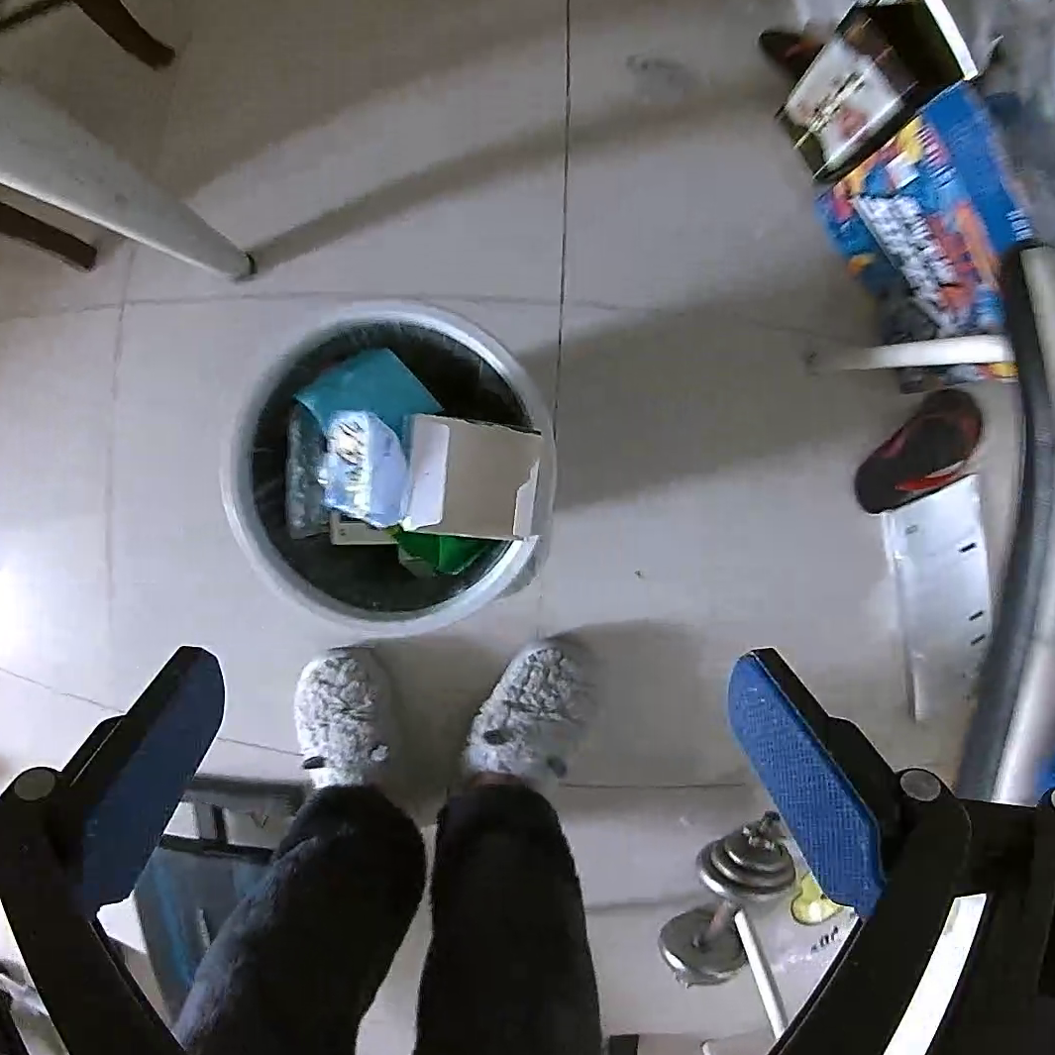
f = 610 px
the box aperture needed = 0.086 m
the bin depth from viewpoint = 0.450 m
